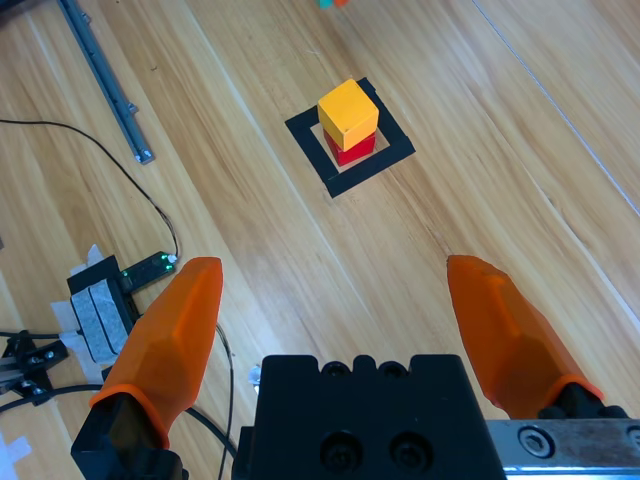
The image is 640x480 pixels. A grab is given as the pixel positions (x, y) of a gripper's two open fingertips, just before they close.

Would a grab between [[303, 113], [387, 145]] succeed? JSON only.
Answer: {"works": true}

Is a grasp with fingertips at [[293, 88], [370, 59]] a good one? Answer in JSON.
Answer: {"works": false, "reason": "misses"}

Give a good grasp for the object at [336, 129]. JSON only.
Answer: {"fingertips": [[308, 141], [385, 108]]}

